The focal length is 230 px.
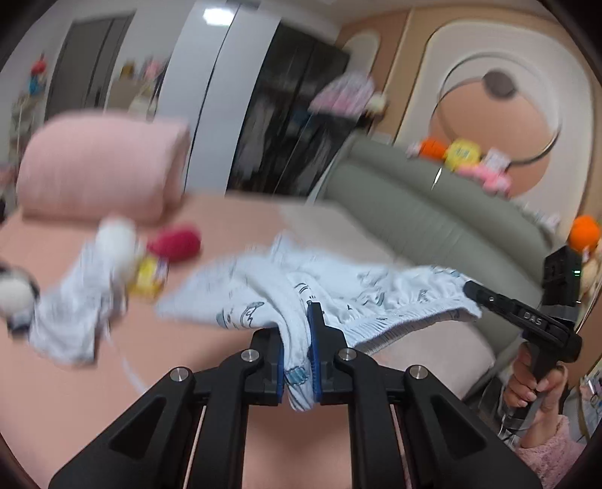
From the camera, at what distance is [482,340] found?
0.653 meters

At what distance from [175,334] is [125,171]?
22.99 inches

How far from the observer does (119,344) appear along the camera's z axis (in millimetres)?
349

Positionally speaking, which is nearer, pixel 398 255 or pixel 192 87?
pixel 398 255

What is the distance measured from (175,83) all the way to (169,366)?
6.915 ft

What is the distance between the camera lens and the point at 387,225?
109.1 cm

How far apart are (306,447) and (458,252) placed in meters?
0.875

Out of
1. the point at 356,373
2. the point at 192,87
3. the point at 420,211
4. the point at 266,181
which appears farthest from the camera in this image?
the point at 266,181

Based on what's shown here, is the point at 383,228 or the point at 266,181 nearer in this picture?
the point at 383,228

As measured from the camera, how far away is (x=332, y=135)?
6.941 ft

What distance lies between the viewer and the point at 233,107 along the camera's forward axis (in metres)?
1.700

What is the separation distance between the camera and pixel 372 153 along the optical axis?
1225 millimetres

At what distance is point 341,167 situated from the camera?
1.450 metres

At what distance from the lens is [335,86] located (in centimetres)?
155.2

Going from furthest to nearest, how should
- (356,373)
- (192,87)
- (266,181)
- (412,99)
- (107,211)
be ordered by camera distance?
1. (266,181)
2. (192,87)
3. (412,99)
4. (107,211)
5. (356,373)

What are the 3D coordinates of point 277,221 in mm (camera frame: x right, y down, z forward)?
(-89, -142, 1135)

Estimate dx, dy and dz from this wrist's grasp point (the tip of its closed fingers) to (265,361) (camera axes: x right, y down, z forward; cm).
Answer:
(-1.1, 0.5, -5.4)

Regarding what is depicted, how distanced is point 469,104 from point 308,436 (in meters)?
1.553

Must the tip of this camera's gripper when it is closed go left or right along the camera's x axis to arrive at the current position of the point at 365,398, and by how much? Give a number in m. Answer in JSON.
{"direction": "right", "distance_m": 0.020}

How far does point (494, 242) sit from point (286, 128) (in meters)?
1.934

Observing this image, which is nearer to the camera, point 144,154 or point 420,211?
point 144,154

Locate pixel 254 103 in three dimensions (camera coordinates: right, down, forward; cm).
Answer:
(-37.5, -132.0, 176.3)

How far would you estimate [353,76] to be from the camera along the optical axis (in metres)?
1.414

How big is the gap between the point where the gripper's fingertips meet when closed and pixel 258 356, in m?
0.057

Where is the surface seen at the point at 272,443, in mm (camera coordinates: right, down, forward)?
(-42, 346, 307)

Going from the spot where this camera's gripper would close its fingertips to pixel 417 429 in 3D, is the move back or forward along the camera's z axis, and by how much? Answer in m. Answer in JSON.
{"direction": "back", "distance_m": 0.087}

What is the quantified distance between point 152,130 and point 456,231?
1.276 metres
